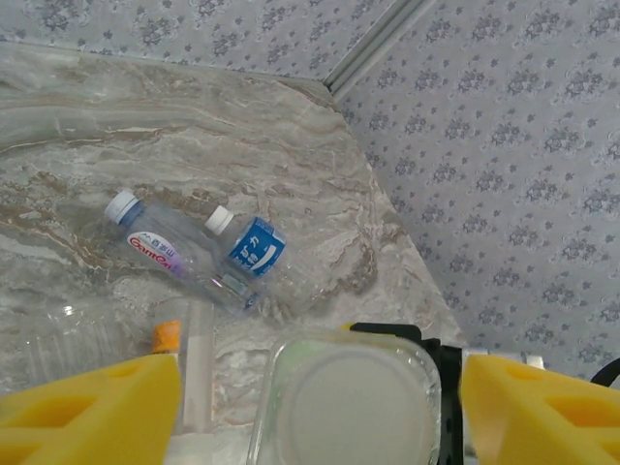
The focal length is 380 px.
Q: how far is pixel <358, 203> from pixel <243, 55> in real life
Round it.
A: 32 cm
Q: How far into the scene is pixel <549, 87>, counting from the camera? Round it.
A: 61 cm
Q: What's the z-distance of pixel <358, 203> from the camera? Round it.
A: 69 cm
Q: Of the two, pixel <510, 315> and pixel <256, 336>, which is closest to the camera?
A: pixel <256, 336>
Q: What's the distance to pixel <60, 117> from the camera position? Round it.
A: 41 cm
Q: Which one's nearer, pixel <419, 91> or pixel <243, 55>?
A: pixel <243, 55>
